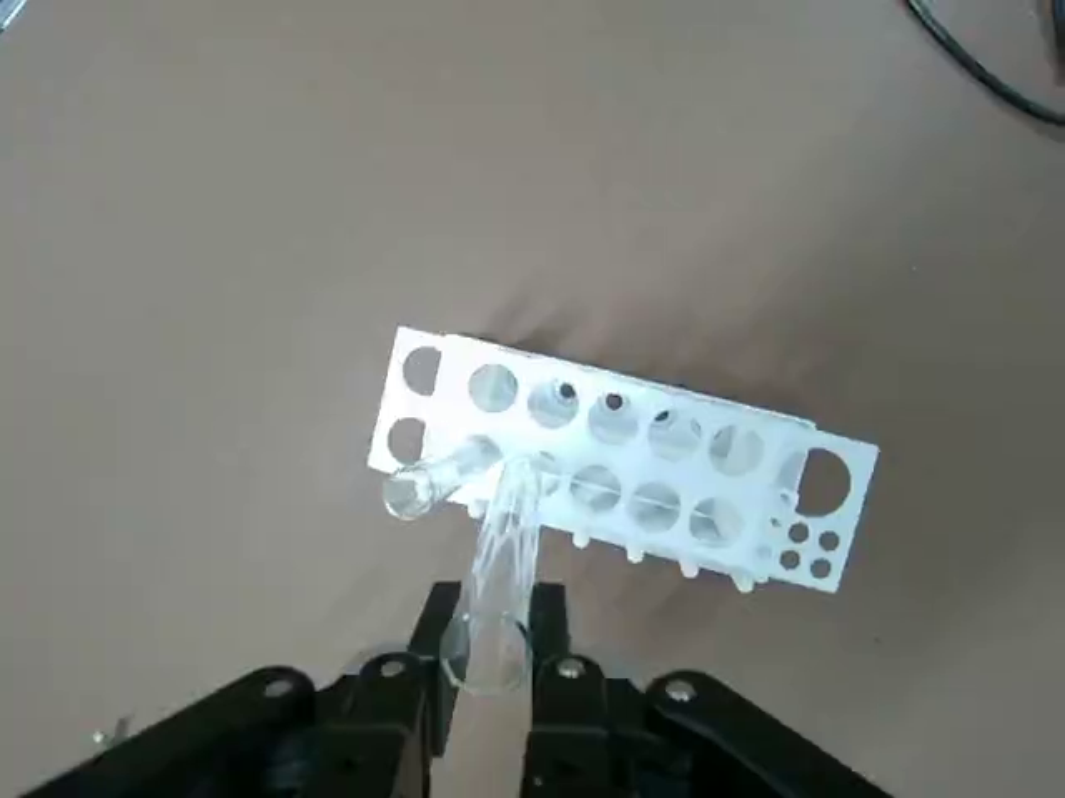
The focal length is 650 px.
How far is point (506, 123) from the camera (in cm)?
38.1
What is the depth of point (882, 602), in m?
0.380
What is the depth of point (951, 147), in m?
0.356
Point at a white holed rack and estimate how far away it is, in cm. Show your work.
Position in the image: (618, 474)
Edge pixels: (378, 415), (858, 522)
Span in pixels = √((858 - 378)² + (522 - 415)²) = 492 px
Actual span ≈ 22.2 cm
Depth = focal length × actual span / span in pixels = 650 × 22.2 / 492 = 29.3 cm
